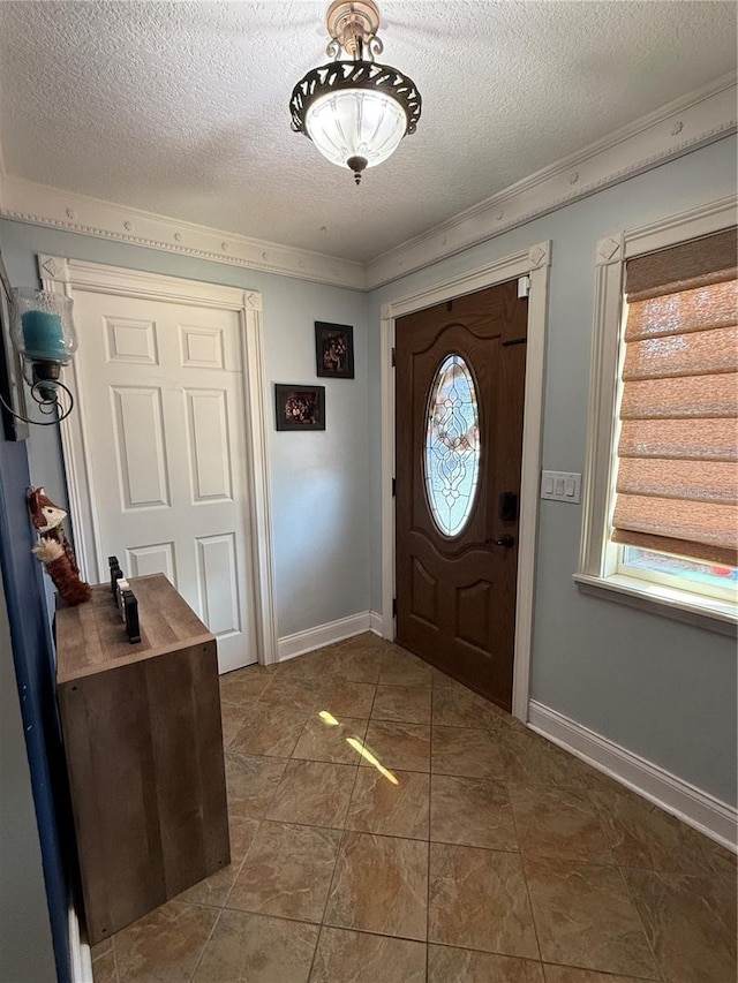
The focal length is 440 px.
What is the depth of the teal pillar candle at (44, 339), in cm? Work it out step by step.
Edges: (45, 311), (45, 361)
Actual size ≈ 14.1 cm
Size in pixels = 361 − 311 = 50 px
Distance from the camera = focal length × actual size / size in pixels = 440 × 14.1 / 50 = 124.1 cm
